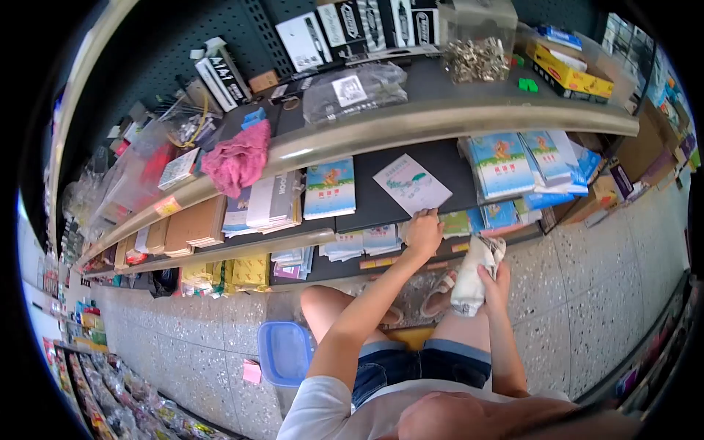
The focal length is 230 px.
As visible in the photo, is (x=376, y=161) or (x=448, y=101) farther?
(x=376, y=161)

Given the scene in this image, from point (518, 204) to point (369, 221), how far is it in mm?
785

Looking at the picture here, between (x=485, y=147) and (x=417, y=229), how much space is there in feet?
1.079

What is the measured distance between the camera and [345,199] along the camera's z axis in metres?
0.614

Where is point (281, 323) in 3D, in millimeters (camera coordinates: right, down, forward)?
(-404, 499, 988)

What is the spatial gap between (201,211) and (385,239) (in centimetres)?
75.2

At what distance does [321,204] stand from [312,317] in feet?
1.142

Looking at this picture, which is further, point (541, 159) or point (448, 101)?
point (541, 159)

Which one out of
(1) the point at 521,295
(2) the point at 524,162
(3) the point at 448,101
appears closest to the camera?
(3) the point at 448,101

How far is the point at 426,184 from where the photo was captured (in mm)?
589

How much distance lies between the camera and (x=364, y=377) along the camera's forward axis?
0.482 meters

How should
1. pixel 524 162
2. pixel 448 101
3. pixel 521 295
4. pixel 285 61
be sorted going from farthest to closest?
pixel 521 295 → pixel 524 162 → pixel 285 61 → pixel 448 101

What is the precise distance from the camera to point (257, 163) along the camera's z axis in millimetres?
292

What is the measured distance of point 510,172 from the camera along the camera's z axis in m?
0.496

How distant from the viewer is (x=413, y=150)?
655 millimetres

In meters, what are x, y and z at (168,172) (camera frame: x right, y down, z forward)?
(-0.415, -0.110, 0.340)

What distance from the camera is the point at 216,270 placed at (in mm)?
892

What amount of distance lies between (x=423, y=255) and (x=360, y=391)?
0.393 metres

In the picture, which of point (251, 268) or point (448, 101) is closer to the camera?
point (448, 101)

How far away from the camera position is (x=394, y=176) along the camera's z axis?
62.2 centimetres

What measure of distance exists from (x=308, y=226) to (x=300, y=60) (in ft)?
1.409

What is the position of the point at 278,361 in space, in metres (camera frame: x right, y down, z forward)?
(-0.438, 0.724, 0.960)

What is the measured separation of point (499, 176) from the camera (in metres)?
0.507
